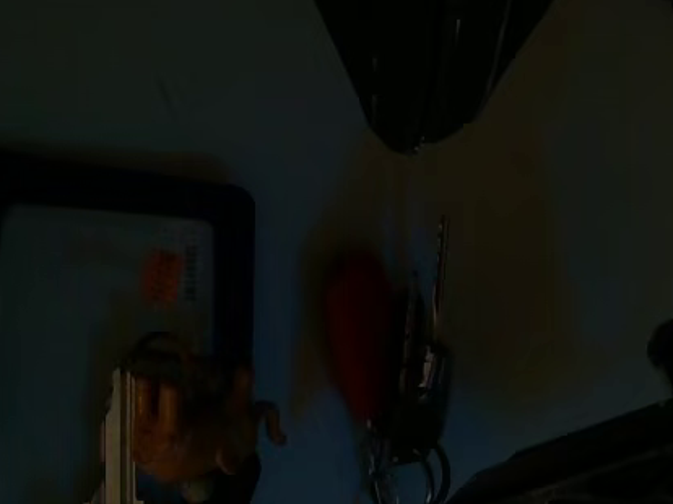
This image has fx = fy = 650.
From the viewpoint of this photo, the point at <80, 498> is 14.2 centimeters away.
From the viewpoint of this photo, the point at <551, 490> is 12.8 centimeters away.
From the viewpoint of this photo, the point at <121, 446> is 13.9 centimeters away.
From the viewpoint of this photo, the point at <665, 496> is 12.1 centimeters away.
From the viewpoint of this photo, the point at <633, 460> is 12.6 centimeters away.
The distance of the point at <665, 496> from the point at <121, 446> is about 10.9 centimeters.
